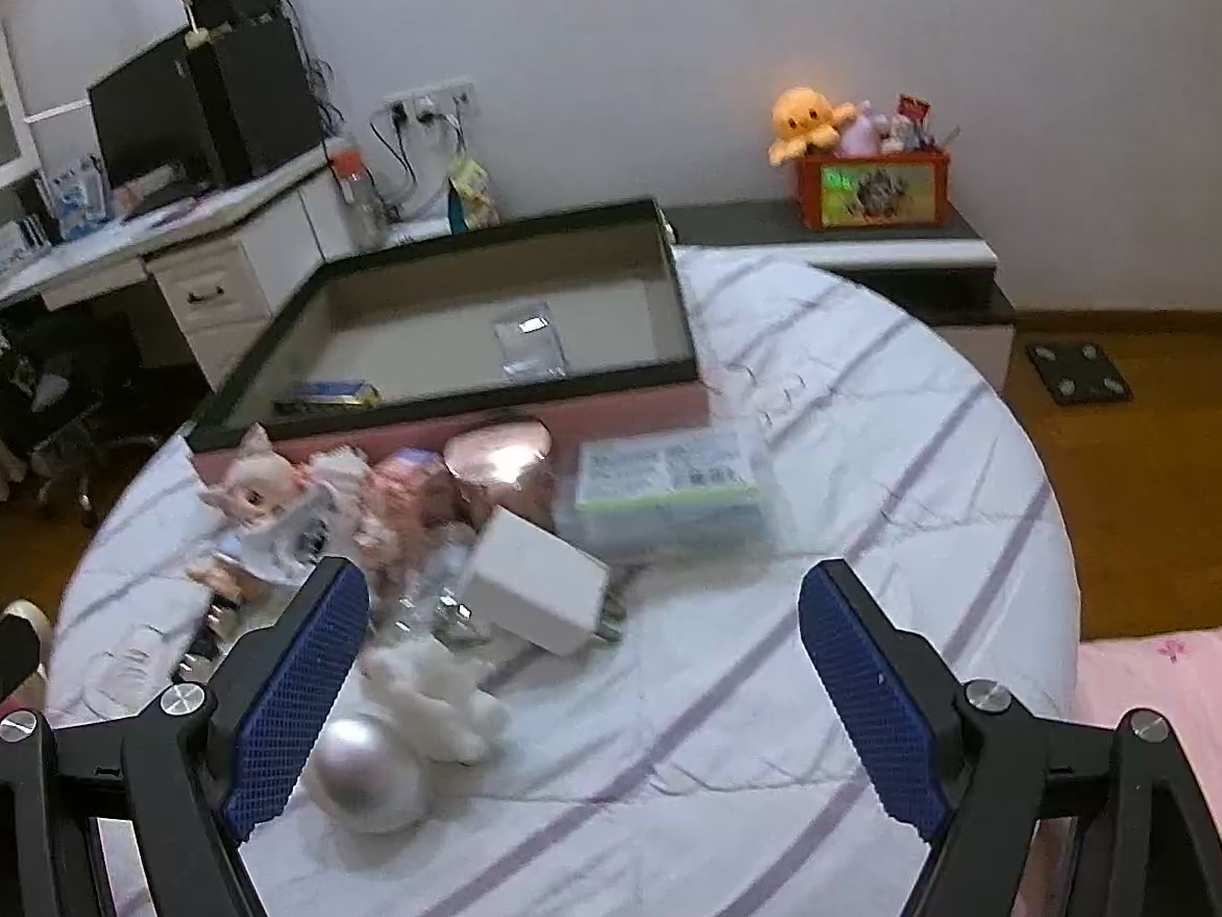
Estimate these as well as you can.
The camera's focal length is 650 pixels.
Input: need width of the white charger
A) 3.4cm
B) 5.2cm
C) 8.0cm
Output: B)
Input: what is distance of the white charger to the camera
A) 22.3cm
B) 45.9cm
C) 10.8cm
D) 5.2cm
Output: A)
